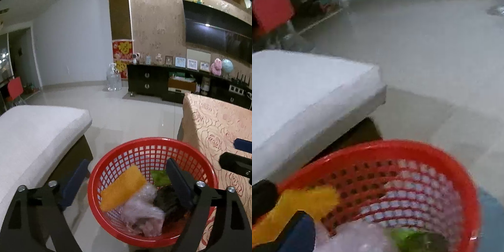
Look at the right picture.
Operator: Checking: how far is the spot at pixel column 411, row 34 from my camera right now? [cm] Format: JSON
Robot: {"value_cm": 185.1}
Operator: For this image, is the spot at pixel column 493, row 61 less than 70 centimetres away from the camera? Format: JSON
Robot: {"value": false}
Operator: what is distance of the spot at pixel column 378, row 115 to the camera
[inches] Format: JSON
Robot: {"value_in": 48.7}
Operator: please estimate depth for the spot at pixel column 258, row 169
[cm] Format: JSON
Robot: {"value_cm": 45.9}
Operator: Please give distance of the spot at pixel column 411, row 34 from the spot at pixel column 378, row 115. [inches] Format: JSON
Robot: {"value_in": 33.2}
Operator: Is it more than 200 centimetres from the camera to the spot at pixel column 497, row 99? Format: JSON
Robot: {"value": false}
